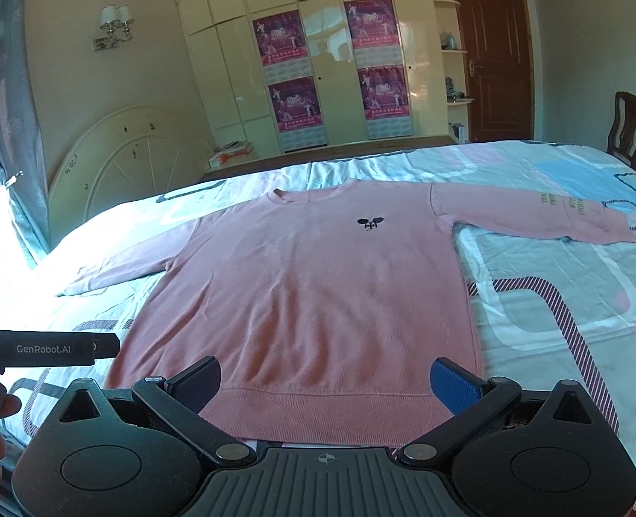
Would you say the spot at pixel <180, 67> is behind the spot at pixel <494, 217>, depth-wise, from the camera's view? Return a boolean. True
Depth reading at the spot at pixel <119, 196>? About 4.7 feet
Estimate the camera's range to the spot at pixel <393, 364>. About 1.0 feet
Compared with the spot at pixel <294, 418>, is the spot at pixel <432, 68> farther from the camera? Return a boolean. True
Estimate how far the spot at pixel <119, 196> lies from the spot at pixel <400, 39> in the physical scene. About 7.9 feet
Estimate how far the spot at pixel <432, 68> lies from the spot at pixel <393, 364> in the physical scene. About 9.2 feet
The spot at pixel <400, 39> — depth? About 7.1 feet
